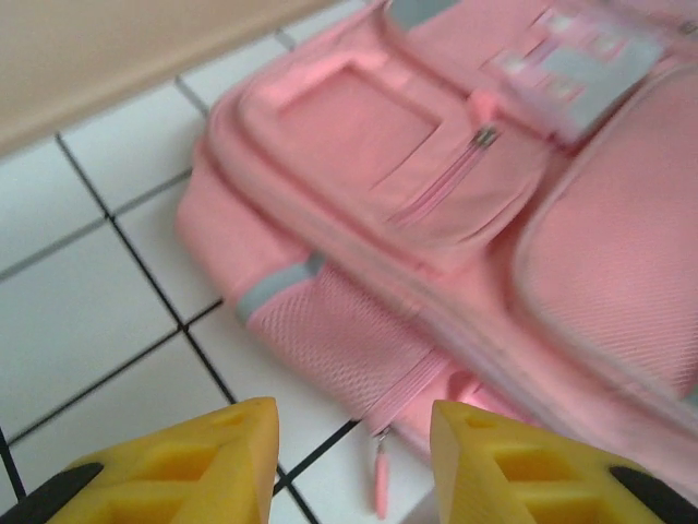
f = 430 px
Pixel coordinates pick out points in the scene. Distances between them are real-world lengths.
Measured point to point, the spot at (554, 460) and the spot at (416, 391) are 123 millimeters apart.
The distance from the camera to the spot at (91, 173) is 299 millimeters.
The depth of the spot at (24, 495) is 200 millimeters.
